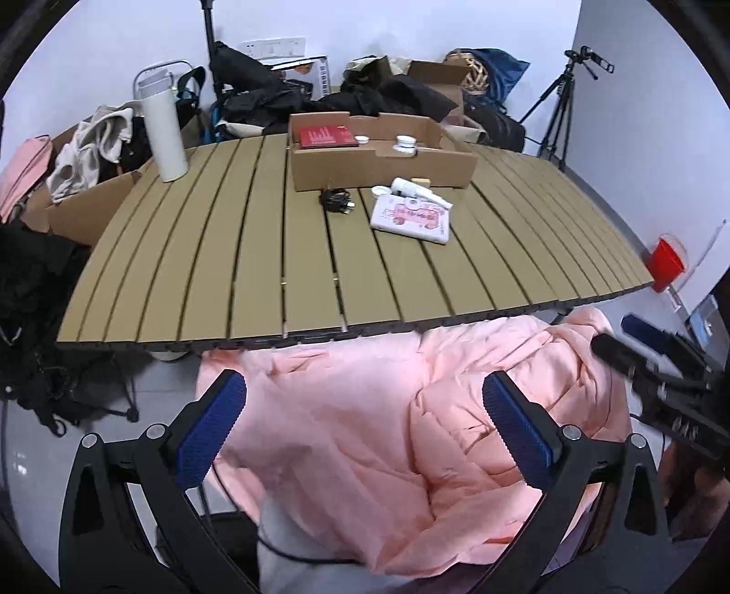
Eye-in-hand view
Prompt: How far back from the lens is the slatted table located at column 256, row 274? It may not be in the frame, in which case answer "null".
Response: 30cm.

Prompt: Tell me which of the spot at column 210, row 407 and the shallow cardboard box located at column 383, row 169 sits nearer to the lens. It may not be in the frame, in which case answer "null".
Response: The spot at column 210, row 407.

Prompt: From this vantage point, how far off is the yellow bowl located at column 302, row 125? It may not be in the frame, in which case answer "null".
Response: null

